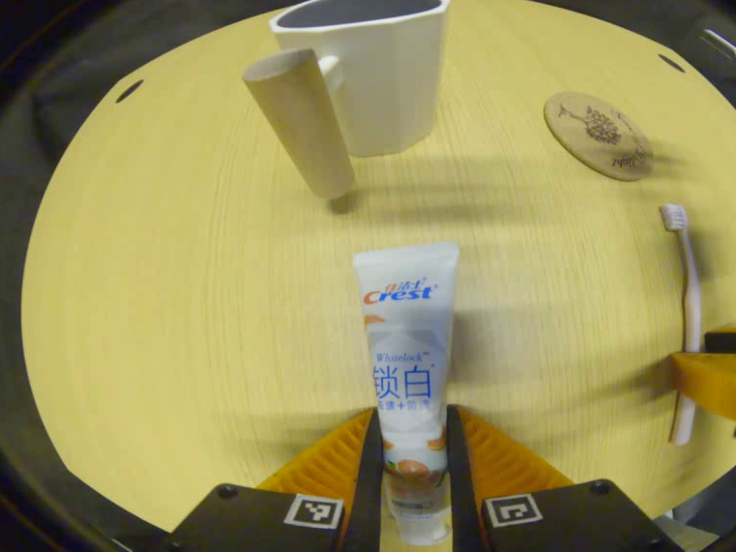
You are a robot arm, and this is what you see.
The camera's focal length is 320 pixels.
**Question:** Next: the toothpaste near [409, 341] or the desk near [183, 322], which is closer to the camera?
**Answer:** The toothpaste

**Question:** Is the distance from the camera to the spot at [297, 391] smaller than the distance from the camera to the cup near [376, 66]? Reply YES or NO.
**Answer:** NO

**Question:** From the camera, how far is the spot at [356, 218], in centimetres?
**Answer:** About 17.3 cm

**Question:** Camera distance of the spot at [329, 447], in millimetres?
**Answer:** About 105 mm

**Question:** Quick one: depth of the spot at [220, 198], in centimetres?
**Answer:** About 19.4 cm

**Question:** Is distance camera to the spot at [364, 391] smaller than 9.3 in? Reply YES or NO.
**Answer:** YES

